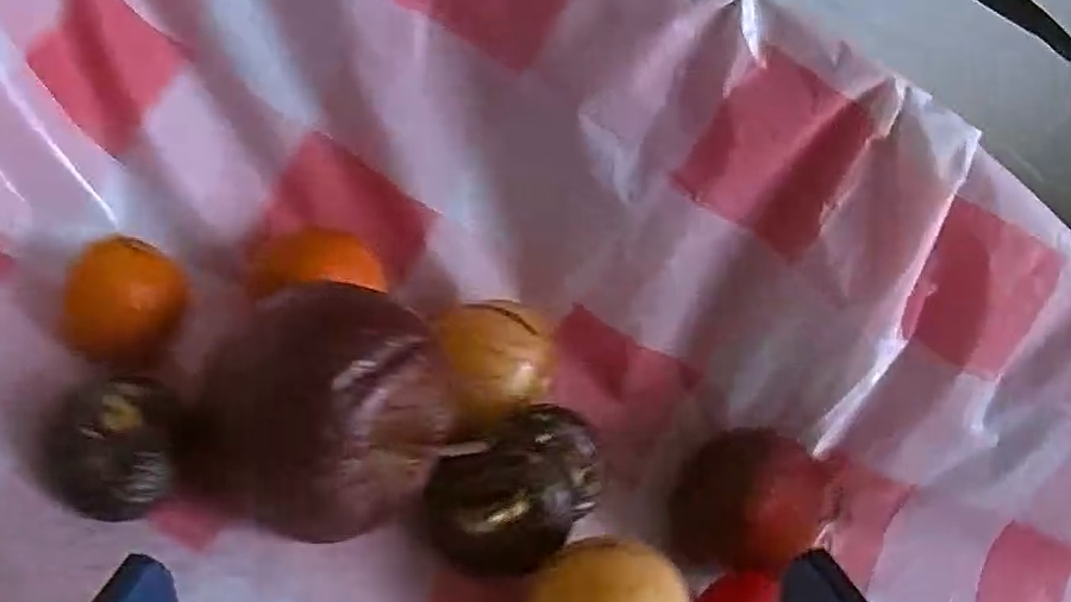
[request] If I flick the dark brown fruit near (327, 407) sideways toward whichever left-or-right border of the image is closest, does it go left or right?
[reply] left
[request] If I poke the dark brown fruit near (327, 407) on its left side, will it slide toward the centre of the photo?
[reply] yes
